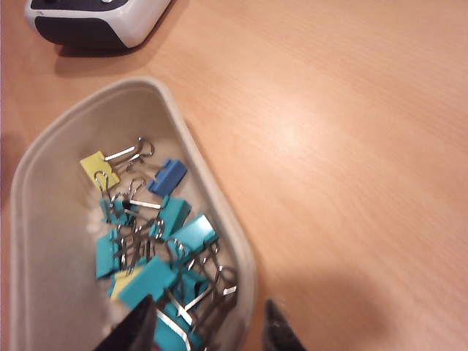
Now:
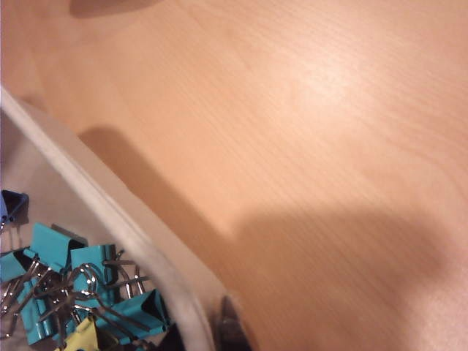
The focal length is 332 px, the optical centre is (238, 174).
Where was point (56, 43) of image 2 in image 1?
[41, 96]
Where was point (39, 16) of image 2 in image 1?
[25, 72]
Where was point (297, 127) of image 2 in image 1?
[236, 168]
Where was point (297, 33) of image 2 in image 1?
[239, 102]
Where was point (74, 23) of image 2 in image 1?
[58, 81]
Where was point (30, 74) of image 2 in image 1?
[13, 121]
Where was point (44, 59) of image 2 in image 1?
[28, 109]
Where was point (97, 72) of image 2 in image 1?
hidden
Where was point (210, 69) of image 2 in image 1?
hidden
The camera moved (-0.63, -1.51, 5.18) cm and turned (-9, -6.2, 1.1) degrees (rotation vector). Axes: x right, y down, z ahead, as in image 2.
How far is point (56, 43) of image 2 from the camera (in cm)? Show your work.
Match in image 1: (41, 96)
Lens distortion: small
Corrected for the turn = (41, 96) rotated by (9, 6.2, -1.1) degrees = (77, 48)
Shift in x = 77 - 56 = 21 px
Pixels from centre = 77 - 238 = -161 px
Depth = (focal length * move right - pixels from centre * move ahead) / shift = (332 * (-0.63) - (-161) * 5.18) / 21 = (-209.16 - (-833.98)) / 21 = 624.82 / 21 = 29.8 cm
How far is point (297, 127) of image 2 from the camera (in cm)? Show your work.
Match in image 1: (236, 168)
Lens distortion: small
Corrected for the turn = (236, 168) rotated by (9, 6.2, -1.1) degrees = (272, 115)
Shift in x = 272 - 297 = -25 px
Pixels from centre = 272 - 238 = 34 px
Depth = (focal length * move right - pixels from centre * move ahead) / shift = (332 * (-0.63) - 34 * 5.18) / (-25) = (-209.16 - 176.12) / (-25) = -385.28 / (-25) = 15.4 cm
